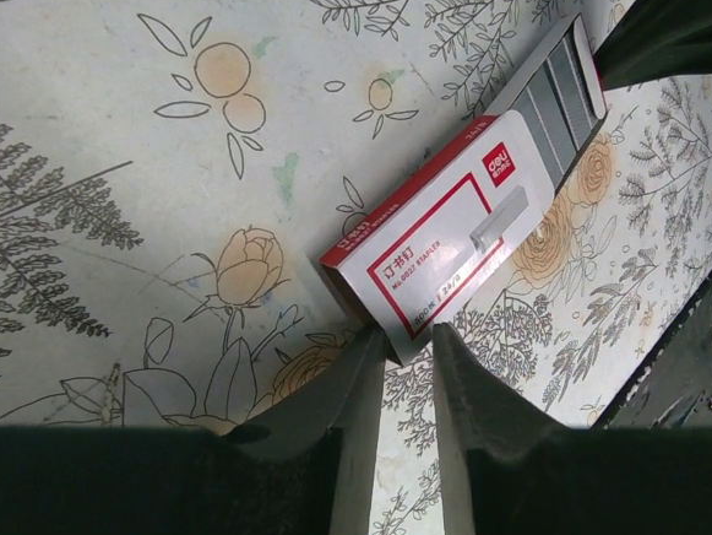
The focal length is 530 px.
<question>Range to the small white-and-red staple box located at (434,239)?
[A] 209 millimeters
[B] 304 millimeters
[C] 144 millimeters</question>
<answer>C</answer>
<question>what depth is the spot at (9,376) at
[A] 178 millimeters
[B] 103 millimeters
[C] 529 millimeters
[D] 307 millimeters</question>
<answer>B</answer>
<question>How much distance lies between the spot at (9,376) and the spot at (478,477), point to point?
[A] 49 millimeters
[B] 89 millimeters
[C] 160 millimeters
[D] 27 millimeters</question>
<answer>B</answer>
